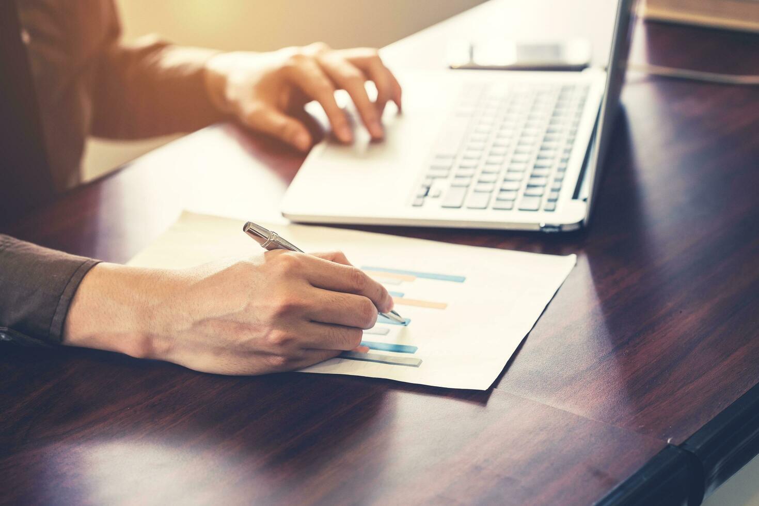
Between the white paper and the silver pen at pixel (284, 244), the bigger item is the white paper.
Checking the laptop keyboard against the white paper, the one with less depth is the white paper.
